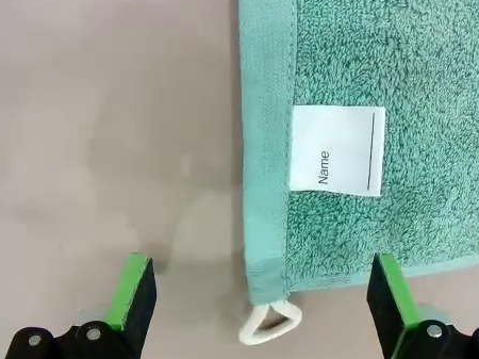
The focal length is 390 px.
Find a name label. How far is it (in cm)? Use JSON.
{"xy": [335, 150], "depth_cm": 13.5}
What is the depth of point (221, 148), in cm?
13.3
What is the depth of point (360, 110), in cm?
13.1
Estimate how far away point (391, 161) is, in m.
0.140
